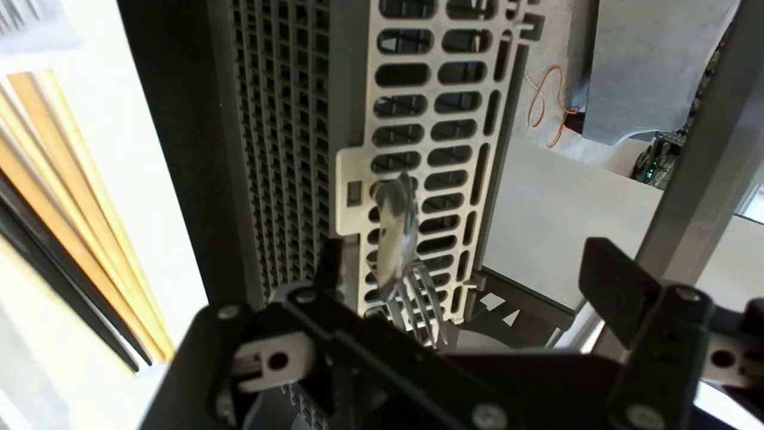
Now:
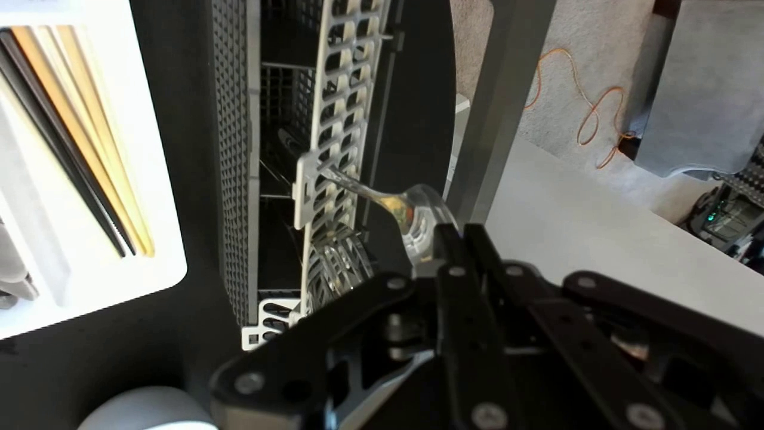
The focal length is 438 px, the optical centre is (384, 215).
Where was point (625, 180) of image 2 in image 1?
[574, 154]
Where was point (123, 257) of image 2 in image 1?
[136, 371]
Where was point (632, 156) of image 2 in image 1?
[580, 130]
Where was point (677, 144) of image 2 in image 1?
[619, 111]
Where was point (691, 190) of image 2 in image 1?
[630, 152]
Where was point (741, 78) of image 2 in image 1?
[669, 40]
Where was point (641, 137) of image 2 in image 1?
[585, 110]
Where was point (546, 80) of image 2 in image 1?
hidden
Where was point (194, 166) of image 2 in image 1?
[211, 235]
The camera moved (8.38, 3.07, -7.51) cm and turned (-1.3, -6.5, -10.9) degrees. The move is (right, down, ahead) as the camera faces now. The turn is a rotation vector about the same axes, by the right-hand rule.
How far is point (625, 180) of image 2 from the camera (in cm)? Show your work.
In image 1: (574, 154)
Lens distortion: small
Corrected for the turn = (574, 154) rotated by (1.3, 6.5, 10.9) degrees = (647, 184)
Disparity in x = 647 - 625 = 22 px
Pixels from centre = 647 - 384 = 263 px
Depth = (focal length * move right - pixels from centre * move ahead) / disparity = (438 * 8.38 - 263 * (-7.51)) / 22 = (3670.44 - (-1975.13)) / 22 = 5645.57 / 22 = 256.6 cm
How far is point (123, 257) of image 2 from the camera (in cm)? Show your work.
In image 1: (136, 371)
Lens distortion: small
Corrected for the turn = (136, 371) rotated by (1.3, 6.5, 10.9) degrees = (177, 309)
Disparity in x = 177 - 123 = 54 px
Pixels from centre = 177 - 384 = -207 px
Depth = (focal length * move right - pixels from centre * move ahead) / disparity = (438 * 8.38 - (-207) * (-7.51)) / 54 = (3670.44 - 1554.57) / 54 = 2115.87 / 54 = 39.2 cm
